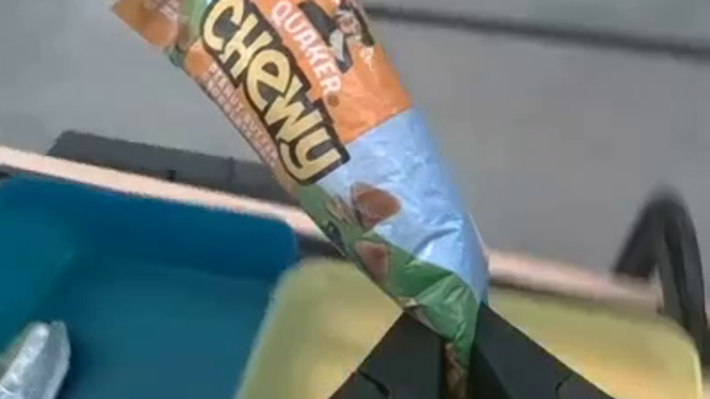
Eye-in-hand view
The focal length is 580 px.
distance camera point (x=652, y=336)
No need to be exact.
=> Depth: 24 centimetres.
distance camera point (x=400, y=360)
No need to be exact.
=> Depth: 8 centimetres.
distance camera point (x=64, y=364)
No need to be exact.
=> Depth: 32 centimetres.
distance camera point (x=339, y=16)
No need to be exact.
=> Depth: 9 centimetres.
distance camera point (x=545, y=187)
No need to be exact.
=> Depth: 134 centimetres.
